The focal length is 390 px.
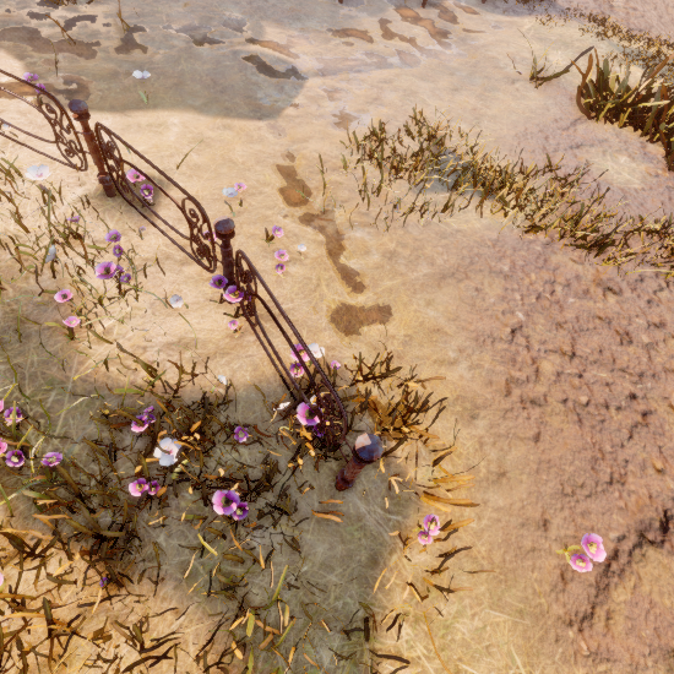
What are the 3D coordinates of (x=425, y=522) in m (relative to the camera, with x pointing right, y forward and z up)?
(0.61, 2.68, -1.28)

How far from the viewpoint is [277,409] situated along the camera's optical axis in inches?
120

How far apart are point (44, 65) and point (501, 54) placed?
26.5ft

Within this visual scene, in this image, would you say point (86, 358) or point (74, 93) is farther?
point (74, 93)

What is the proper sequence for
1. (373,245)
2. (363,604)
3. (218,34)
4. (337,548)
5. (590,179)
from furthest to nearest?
(218,34) → (590,179) → (373,245) → (337,548) → (363,604)

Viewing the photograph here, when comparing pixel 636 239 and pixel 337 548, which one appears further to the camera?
pixel 636 239

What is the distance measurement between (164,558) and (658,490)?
3977 millimetres

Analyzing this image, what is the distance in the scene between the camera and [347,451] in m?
3.14

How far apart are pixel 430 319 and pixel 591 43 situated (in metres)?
9.28

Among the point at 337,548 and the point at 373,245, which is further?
the point at 373,245

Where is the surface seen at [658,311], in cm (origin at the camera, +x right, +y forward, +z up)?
(367, 463, 28)

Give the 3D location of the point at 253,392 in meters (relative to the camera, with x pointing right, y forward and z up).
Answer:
(-0.72, 3.30, -0.48)

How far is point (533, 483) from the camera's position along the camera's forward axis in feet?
10.6

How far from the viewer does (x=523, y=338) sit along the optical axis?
13.7 feet

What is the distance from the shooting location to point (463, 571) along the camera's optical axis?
2.72 meters

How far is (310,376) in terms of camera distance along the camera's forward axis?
2639mm

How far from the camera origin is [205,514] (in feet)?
8.93

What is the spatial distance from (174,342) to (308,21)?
7.74 metres

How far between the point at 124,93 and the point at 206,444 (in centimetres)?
534

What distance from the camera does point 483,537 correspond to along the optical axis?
9.64ft

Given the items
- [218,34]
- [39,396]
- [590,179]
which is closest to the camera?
[39,396]

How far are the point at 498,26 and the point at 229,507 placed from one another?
1151 cm

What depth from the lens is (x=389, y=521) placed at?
2907mm
